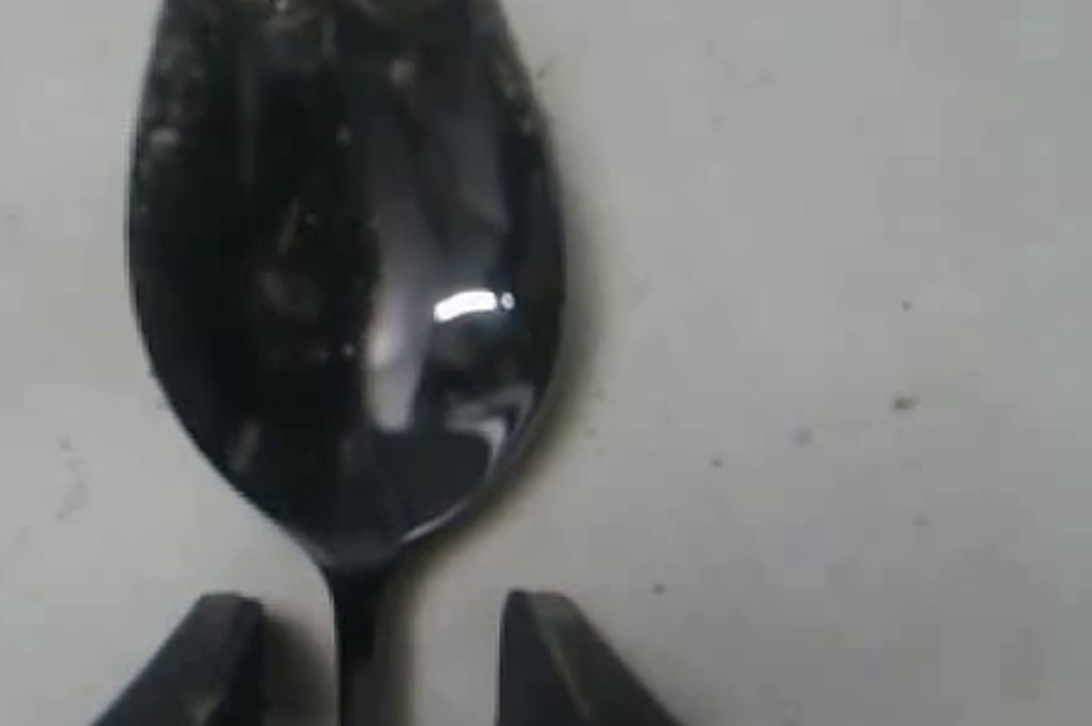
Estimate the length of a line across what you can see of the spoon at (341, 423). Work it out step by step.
Real size ≈ 3.3 cm
Edge pixels: (188, 433), (548, 411)
Apparent size = √((548 - 188)² + (433 - 411)²) = 361 px
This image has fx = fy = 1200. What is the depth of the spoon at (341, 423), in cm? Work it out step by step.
Depth = focal length × real size / apparent size = 1200 × 3.3 / 361 = 11.0 cm
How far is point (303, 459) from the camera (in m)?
0.11
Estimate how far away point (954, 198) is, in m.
0.10
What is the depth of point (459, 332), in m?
0.10
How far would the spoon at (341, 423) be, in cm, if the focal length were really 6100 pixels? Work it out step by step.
Depth = focal length × real size / apparent size = 6100 × 3.3 / 361 = 55.8 cm
